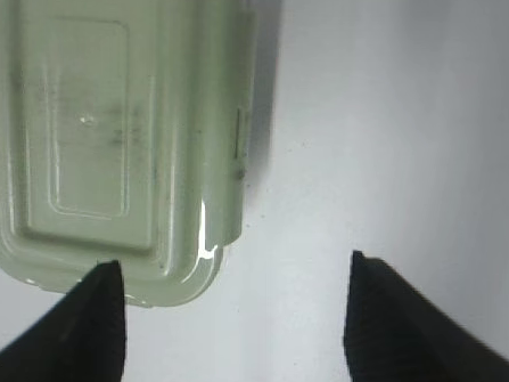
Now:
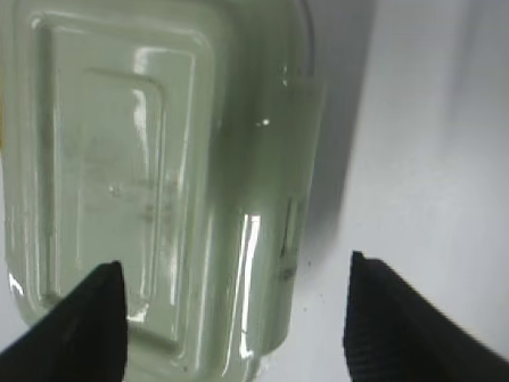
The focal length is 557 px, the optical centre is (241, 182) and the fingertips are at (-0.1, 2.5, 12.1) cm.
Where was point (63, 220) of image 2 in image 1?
[36, 159]
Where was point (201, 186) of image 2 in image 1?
[167, 107]
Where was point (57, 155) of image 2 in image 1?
[28, 99]
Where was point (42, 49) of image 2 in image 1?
[13, 4]
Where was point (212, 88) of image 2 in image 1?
[172, 22]
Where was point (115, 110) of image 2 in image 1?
[84, 50]
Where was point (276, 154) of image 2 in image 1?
[227, 74]
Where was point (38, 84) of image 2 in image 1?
[10, 36]
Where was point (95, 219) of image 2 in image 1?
[68, 151]
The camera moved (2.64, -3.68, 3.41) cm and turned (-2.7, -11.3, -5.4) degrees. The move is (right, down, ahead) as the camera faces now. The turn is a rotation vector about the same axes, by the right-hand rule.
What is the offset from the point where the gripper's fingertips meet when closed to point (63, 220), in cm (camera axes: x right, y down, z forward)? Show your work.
In image 1: (36, 159)
Lens distortion: small
Corrected for the turn = (36, 159) rotated by (2.7, 11.3, 5.4) degrees = (157, 121)
Parallax in y = 121 − 220 = -99 px
Pixels from centre = 121 − 182 = -61 px
Depth = (focal length × move down − pixels from centre × move ahead) ÷ parallax = (557 × (-3.68) − (-61) × 3.41) ÷ (-99) = (-2049.76 − (-208.01)) ÷ (-99) = -1841.75 ÷ (-99) = 18.6 cm
Right of the camera = (x − centre x) × depth ÷ focal length = (63 − 241) × 18.6 ÷ 557 = -5.9 cm
Down from the camera = (y − centre y) × depth ÷ focal length = (220 − 182) × 18.6 ÷ 557 = 1.3 cm
From the fingertips = (right, down, depth) − fingertips = (-5.9, 1.3, 18.6) − (-0.1, 2.5, 12.1) = (-5.8, -1.2, 6.5) cm
Between the fingers? no
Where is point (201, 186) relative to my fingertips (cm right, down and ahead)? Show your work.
In image 1: (167, 107)
Lens distortion: small
Corrected for the turn = (167, 107) rotated by (2.7, 11.3, 5.4) degrees = (286, 79)
Parallax in y = 79 − 186 = -107 px
Pixels from centre = 79 − 182 = -103 px
Depth = (focal length × move down − pixels from centre × move ahead) ÷ parallax = (557 × (-3.68) − (-103) × 3.41) ÷ (-107) = (-2049.76 − (-351.23)) ÷ (-107) = -1698.53 ÷ (-107) = 15.9 cm
Right of the camera = (x − centre x) × depth ÷ focal length = (201 − 241) × 15.9 ÷ 557 = -1.1 cm
Down from the camera = (y − centre y) × depth ÷ focal length = (186 − 182) × 15.9 ÷ 557 = 0.1 cm
From the fingertips = (right, down, depth) − fingertips = (-1.1, 0.1, 15.9) − (-0.1, 2.5, 12.1) = (-1.0, -2.4, 3.8) cm
Between the fingers? no
